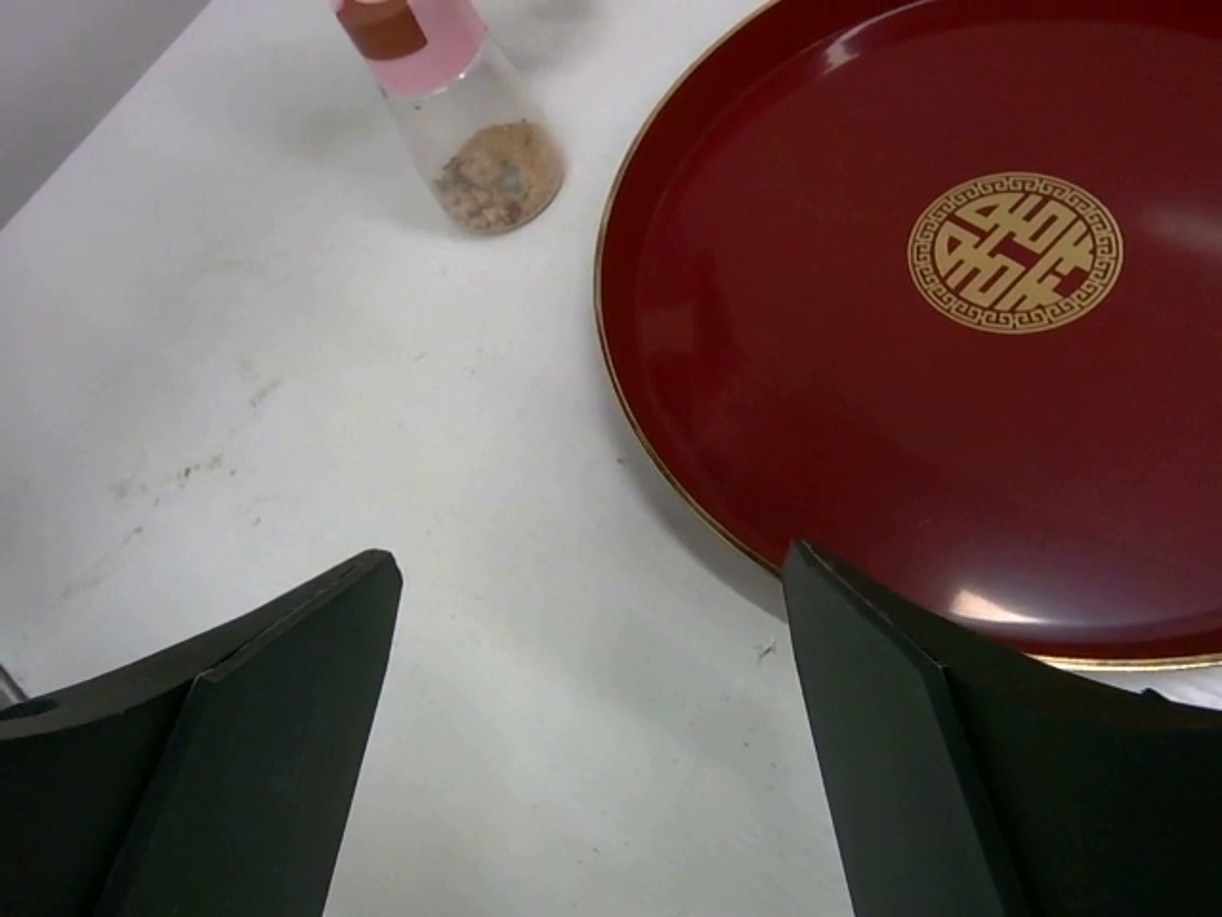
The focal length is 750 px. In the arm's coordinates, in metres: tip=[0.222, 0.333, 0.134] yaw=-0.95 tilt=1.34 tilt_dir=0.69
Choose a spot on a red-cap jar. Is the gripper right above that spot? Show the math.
Red-cap jar: pixel (482, 144)
Going straight down, the gripper lands at: (700, 671)
Gap right in the picture ≈ -0.069 m
Gap up in the picture ≈ 0.210 m
Picture right, in the arm's axes = (cos(yaw), sin(yaw)) = (cos(-0.95), sin(-0.95)) = (0.582, -0.813)
Picture up, in the arm's axes = (-sin(yaw), cos(yaw)) = (0.813, 0.582)
Move = gap right * picture right + gap up * picture up = -0.069 * (0.582, -0.813) + 0.210 * (0.813, 0.582) = (0.131, 0.178) m
New position = tip + move = (0.222, 0.333) + (0.131, 0.178) = (0.353, 0.511) m
Length of the move = sqrt(0.131^2 + 0.178^2) = 0.221 m
Lined up (within 0.02 m)? 0.221 >= 0.02, so no
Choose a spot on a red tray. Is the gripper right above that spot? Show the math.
Red tray: pixel (909, 247)
Going straight down, the gripper lands at: (700, 671)
Gap right in the picture ≈ 0.091 m
Gap up in the picture ≈ 0.149 m
Picture right, in the arm's axes = (cos(yaw), sin(yaw)) = (cos(-0.95), sin(-0.95)) = (0.582, -0.813)
Picture up, in the arm's axes = (-sin(yaw), cos(yaw)) = (0.813, 0.582)
Move = gap right * picture right + gap up * picture up = 0.091 * (0.582, -0.813) + 0.149 * (0.813, 0.582) = (0.174, 0.013) m
New position = tip + move = (0.222, 0.333) + (0.174, 0.013) = (0.396, 0.346) m
Length of the move = sqrt(0.174^2 + 0.013^2) = 0.174 m
Lined up (within 0.02 m)? 0.174 >= 0.02, so no
